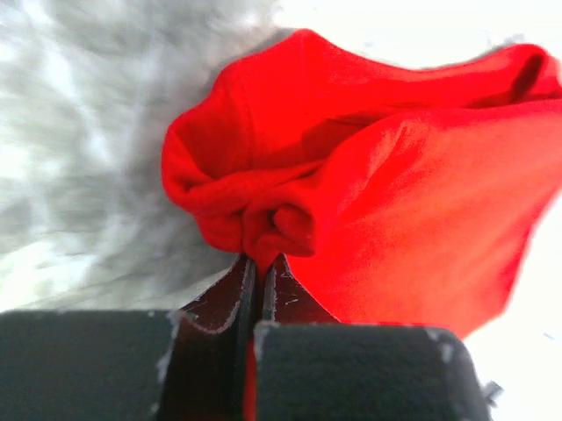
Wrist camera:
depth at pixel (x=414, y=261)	0.205 m
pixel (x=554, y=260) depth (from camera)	0.462 m
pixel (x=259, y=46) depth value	0.114 m
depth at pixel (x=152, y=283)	0.133 m
